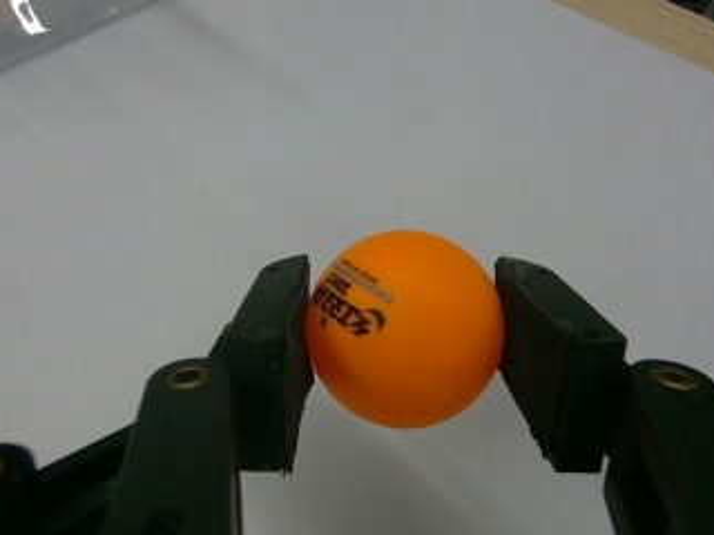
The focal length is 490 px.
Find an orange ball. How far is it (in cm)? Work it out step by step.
Pixel: (404, 322)
Edges: (404, 230), (404, 426)
Size in pixels = 426 − 230 = 196 px
Physical size ≈ 3.6 cm
Depth = focal length × physical size ÷ size in pixels = 490 × 3.6 ÷ 196 = 9.0 cm
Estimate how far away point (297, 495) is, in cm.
14.2
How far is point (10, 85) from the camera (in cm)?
23.6
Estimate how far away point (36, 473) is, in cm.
6.1
